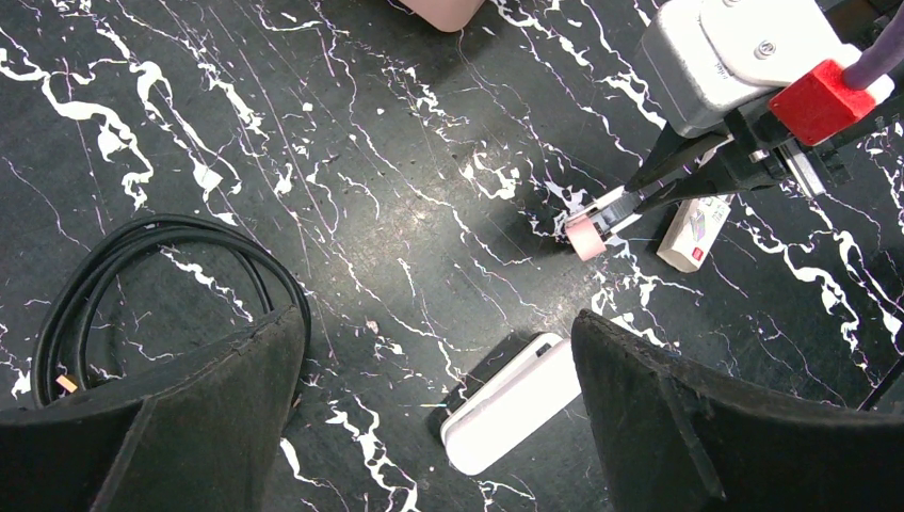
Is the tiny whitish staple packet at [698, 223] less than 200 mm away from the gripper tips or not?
no

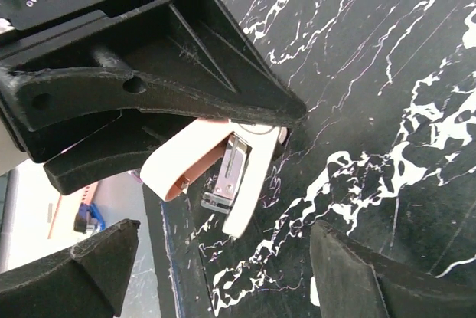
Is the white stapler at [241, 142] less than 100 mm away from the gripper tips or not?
yes

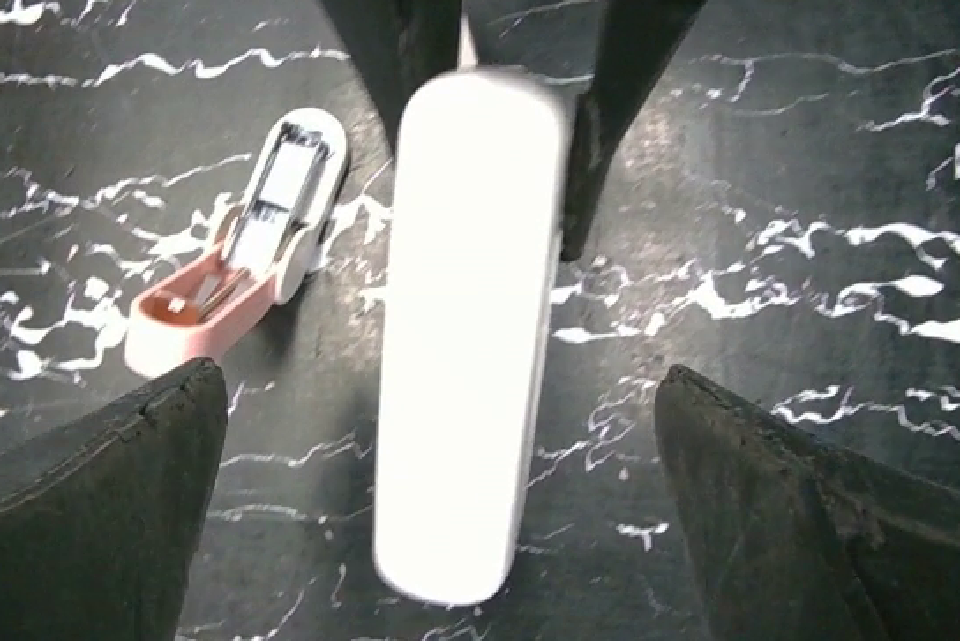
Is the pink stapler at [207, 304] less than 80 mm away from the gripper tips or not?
no

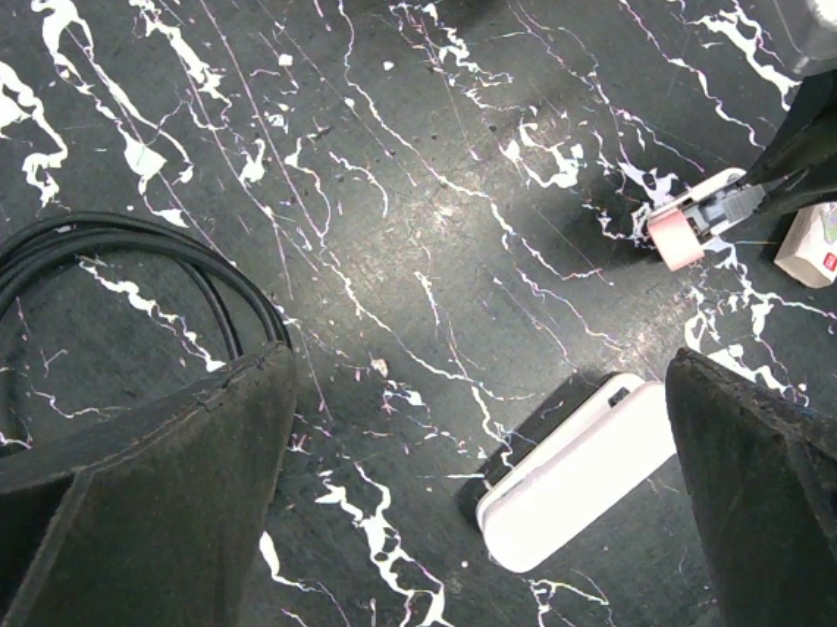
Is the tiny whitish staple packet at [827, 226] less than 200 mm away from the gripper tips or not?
no

